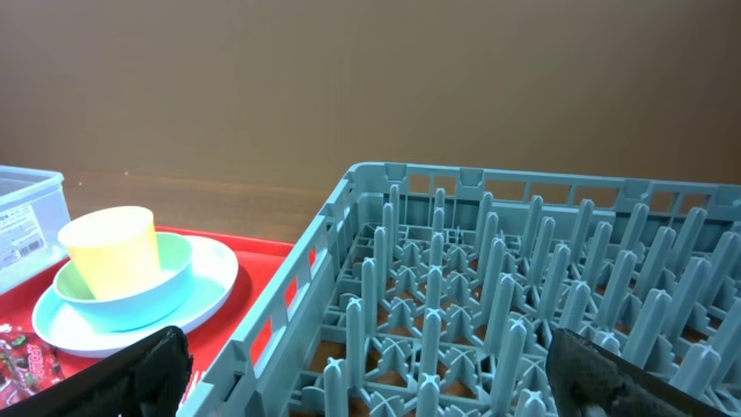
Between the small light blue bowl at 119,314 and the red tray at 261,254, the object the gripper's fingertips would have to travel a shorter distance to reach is the small light blue bowl.
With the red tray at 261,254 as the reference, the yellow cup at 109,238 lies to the left in the picture.
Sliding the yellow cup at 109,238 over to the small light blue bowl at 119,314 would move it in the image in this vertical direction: down.
